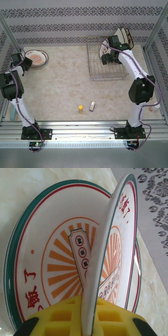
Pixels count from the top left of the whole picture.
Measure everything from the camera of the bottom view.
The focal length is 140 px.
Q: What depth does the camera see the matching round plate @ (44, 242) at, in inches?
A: That's 5 inches.
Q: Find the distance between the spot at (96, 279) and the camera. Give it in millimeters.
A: That's 61 millimeters.
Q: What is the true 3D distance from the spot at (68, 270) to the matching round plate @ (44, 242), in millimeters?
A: I get 39 millimeters.
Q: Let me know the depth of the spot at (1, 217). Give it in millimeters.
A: Around 118 millimeters.
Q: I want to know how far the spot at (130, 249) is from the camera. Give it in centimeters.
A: The depth is 19 centimeters.
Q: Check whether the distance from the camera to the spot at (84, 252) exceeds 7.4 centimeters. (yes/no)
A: Yes
